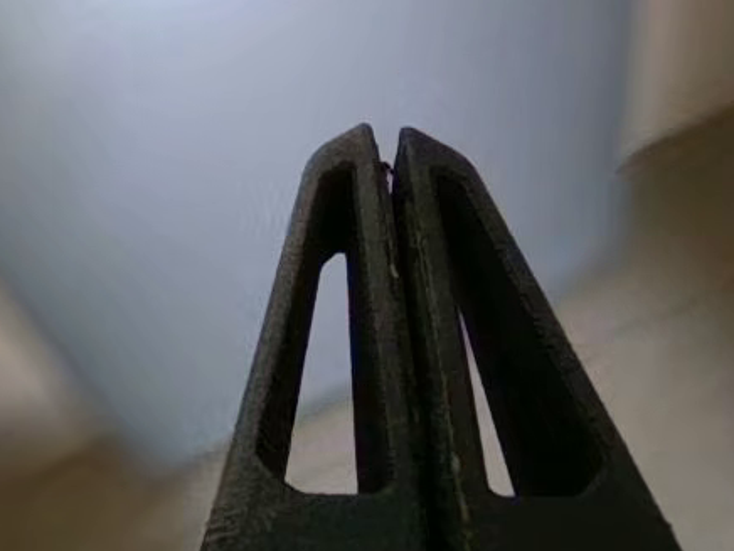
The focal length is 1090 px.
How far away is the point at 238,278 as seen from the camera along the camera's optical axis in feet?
3.381

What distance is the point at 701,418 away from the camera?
1.246 m

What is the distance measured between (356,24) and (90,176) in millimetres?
238

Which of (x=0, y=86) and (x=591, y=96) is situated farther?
(x=591, y=96)

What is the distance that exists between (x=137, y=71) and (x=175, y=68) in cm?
3.0

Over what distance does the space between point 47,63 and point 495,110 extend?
0.420 metres

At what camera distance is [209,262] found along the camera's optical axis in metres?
0.994

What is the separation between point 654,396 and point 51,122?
2.506 ft

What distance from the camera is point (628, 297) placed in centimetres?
132.9

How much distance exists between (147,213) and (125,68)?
16.3 centimetres

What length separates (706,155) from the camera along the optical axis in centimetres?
140.9

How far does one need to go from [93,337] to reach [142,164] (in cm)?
22.4

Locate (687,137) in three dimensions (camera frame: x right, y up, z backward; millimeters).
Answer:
(404, 179, -1425)

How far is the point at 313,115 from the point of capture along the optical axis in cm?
88.1

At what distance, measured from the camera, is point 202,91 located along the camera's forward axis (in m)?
0.830

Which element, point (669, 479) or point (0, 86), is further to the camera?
point (669, 479)

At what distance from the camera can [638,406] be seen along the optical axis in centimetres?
126.0

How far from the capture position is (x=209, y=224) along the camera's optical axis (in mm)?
954

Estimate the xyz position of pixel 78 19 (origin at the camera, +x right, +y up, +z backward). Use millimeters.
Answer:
(-197, 174, -726)

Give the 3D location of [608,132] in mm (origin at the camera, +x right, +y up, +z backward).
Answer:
(236, 144, -1103)
